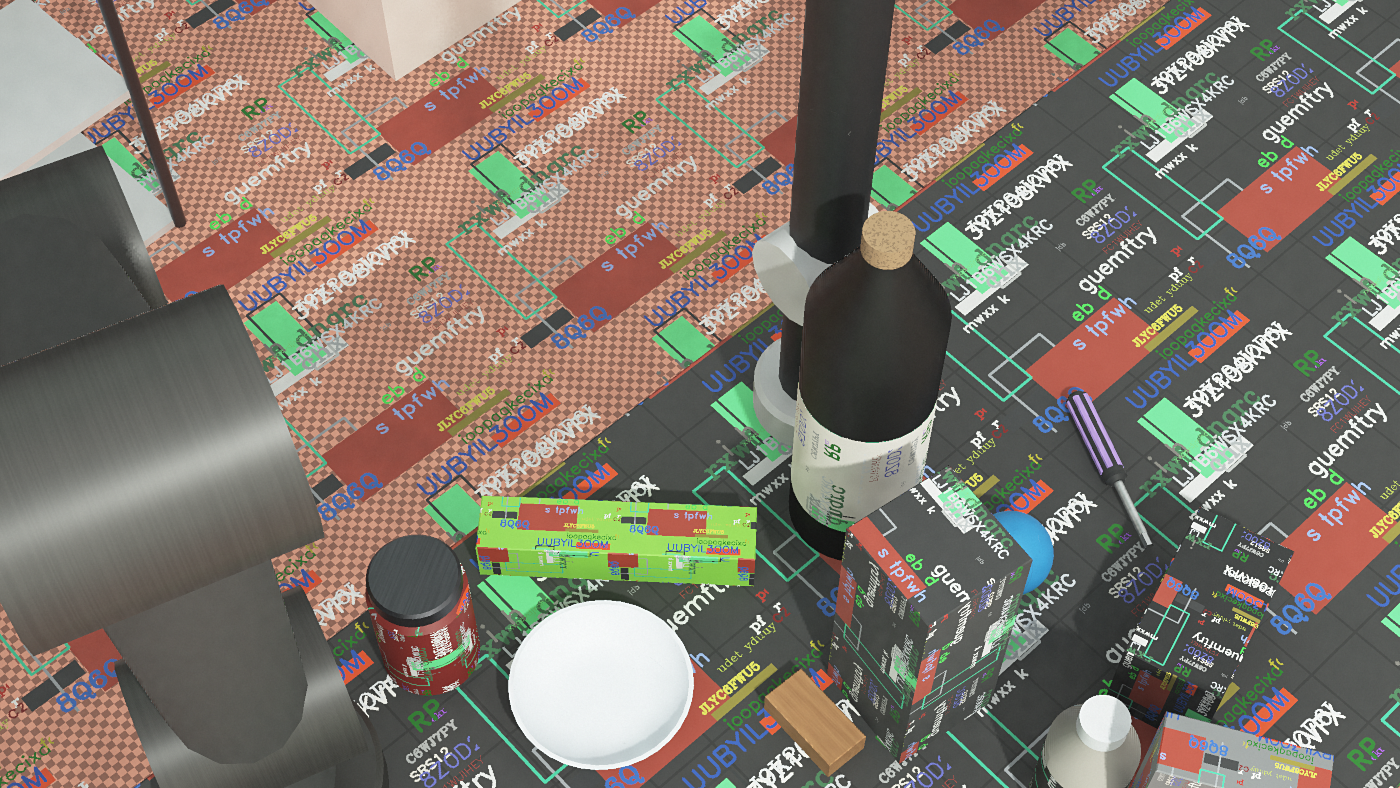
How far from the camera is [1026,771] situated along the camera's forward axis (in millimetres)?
1318

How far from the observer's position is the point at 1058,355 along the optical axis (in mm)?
1493

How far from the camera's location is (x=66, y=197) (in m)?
1.025

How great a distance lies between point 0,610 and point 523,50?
1.044m

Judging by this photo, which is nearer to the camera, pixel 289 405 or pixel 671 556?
pixel 671 556

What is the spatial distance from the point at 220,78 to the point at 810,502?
1736mm

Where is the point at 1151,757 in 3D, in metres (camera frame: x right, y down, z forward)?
(0.254, 0.204, 1.157)

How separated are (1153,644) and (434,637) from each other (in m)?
0.447

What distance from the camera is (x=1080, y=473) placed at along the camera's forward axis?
143.9 cm

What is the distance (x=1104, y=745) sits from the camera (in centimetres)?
119.2

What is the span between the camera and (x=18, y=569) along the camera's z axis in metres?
0.715

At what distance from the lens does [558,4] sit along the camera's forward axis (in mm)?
2927

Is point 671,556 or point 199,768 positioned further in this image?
point 671,556

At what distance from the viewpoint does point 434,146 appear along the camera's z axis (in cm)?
278.4

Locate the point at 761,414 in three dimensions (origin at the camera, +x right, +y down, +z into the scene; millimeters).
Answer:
(43, 14, 1444)

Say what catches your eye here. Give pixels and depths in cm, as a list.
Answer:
- bottle (1089,747): 120.3 cm
- jar (422,614): 125.2 cm

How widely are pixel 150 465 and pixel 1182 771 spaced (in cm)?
63.1

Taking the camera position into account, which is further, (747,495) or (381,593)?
(747,495)
